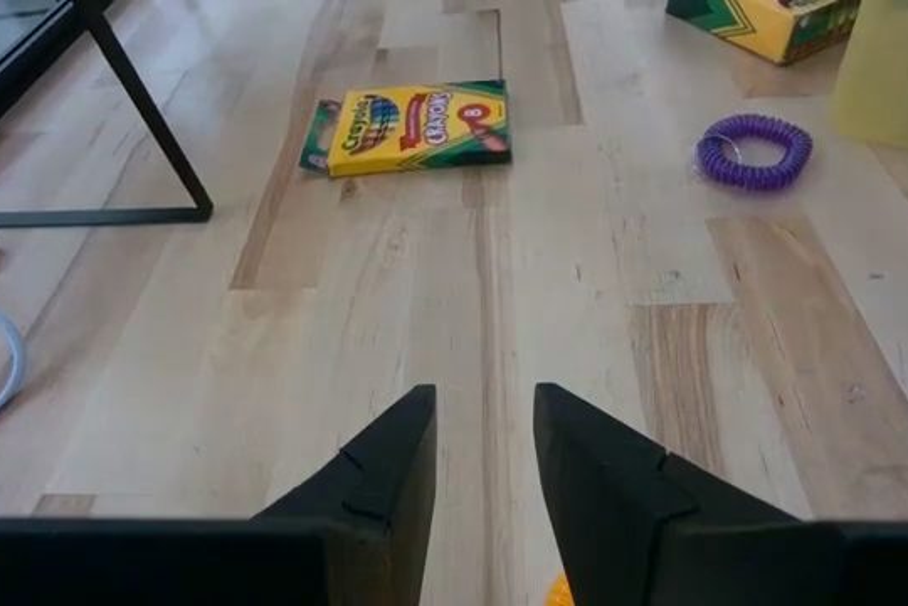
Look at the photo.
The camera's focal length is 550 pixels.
Your fingertips get to the pale yellow bin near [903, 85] if you move the hand 18.7 centimetres to the right, 6.6 centimetres up and 15.3 centimetres forward.
In the eye-in-hand camera, the up/down gap between the gripper's aim and the yellow-and-green Crayola crayon box near [411, 127] is 4.7 centimetres up.
Measured against the claw, the yellow-and-green Crayola crayon box near [411, 127] lies left.
